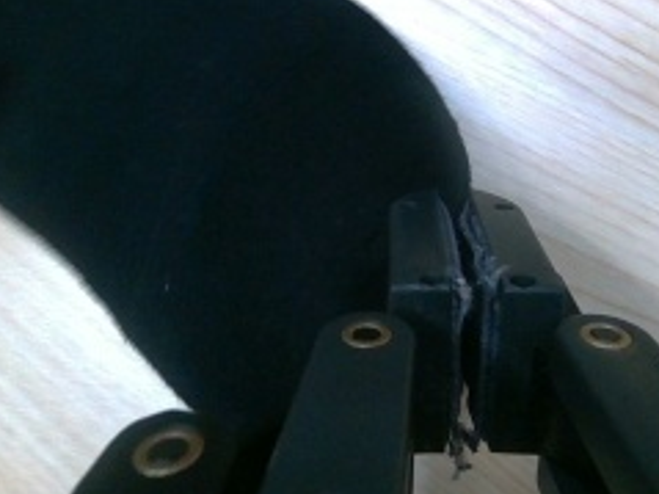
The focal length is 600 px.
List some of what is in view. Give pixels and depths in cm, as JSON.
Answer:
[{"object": "fabric", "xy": [219, 161], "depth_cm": 12.4}]

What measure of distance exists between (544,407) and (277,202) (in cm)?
6.4

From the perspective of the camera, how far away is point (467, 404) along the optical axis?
0.297ft

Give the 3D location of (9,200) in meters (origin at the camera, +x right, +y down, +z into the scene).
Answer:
(-0.074, -0.011, 0.146)

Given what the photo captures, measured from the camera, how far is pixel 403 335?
7.3 centimetres

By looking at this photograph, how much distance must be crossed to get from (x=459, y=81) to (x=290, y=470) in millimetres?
97

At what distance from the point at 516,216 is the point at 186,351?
0.067 m

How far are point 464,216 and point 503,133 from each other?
34mm

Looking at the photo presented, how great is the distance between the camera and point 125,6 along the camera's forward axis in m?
0.148

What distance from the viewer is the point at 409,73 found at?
117 millimetres

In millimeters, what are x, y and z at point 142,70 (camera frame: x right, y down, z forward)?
(-43, -41, 141)

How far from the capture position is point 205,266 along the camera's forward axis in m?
0.120

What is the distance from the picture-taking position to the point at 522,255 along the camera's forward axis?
0.265 feet

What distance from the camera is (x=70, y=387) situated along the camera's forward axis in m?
0.140

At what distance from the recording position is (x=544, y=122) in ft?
0.394

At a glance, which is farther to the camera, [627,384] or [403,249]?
[403,249]

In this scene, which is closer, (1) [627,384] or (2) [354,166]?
(1) [627,384]

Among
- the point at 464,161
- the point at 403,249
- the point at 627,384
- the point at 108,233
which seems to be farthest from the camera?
the point at 108,233
